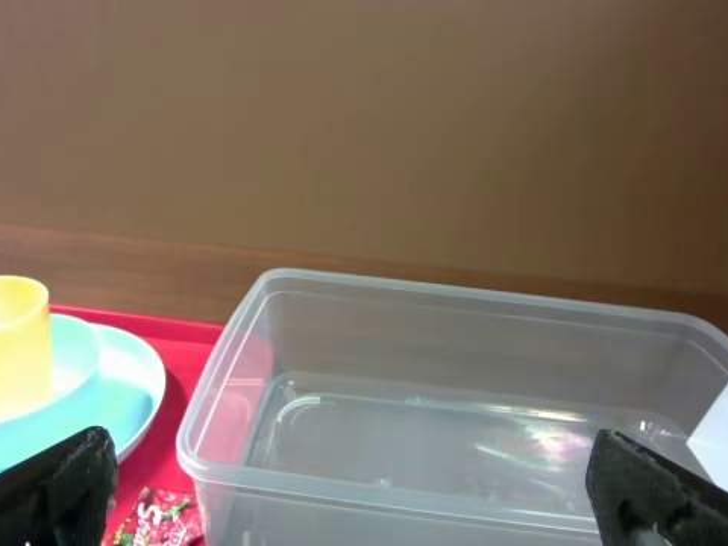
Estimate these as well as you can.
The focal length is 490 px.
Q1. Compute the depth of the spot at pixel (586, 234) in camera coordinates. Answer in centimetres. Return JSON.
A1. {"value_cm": 60.7}

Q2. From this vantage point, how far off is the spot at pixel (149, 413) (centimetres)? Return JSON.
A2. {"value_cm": 32.7}

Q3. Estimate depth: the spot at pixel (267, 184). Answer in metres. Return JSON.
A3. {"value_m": 0.585}

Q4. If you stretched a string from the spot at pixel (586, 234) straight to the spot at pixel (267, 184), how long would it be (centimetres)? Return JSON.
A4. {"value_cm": 39.2}

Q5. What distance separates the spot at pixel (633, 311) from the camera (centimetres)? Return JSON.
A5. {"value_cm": 34.7}

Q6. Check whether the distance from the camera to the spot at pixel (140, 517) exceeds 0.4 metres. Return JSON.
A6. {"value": false}

